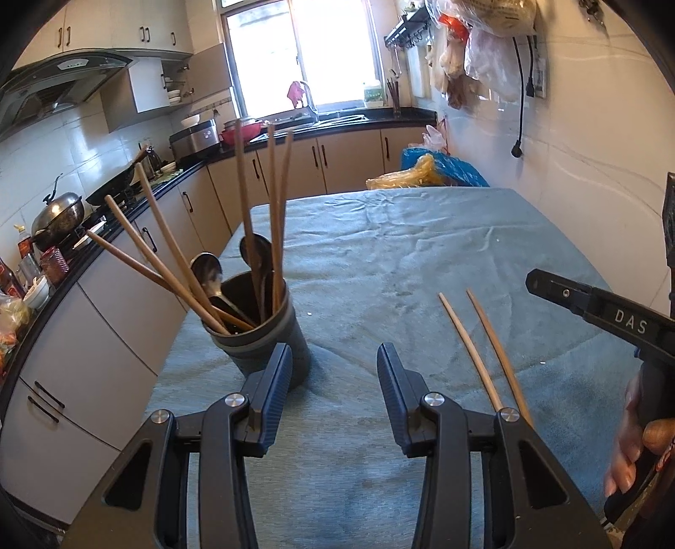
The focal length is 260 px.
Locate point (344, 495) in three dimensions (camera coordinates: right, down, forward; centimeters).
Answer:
(0.7, 17.2, 15.7)

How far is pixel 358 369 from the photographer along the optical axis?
25.5cm

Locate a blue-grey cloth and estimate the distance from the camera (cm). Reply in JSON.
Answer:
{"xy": [401, 254], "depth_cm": 39.1}

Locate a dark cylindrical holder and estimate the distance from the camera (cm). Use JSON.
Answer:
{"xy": [262, 334], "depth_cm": 18.6}

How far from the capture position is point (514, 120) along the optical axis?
1.782 feet

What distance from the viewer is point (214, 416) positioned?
0.220 ft

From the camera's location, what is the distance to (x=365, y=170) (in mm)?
1438

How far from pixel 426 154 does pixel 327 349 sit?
84.9cm

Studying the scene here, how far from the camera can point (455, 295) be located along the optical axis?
1.018 feet

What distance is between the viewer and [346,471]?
0.175 meters

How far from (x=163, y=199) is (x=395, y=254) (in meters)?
1.161

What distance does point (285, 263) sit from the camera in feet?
1.361

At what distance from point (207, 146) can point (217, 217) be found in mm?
477

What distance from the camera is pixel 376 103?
1606mm

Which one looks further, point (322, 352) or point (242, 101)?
point (242, 101)

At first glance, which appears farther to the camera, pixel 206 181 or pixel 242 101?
pixel 242 101

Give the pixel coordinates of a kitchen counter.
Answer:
(74, 276)

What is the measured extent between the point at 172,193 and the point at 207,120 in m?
0.583

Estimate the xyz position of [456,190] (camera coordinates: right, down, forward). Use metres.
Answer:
(0.298, -0.227, 0.560)
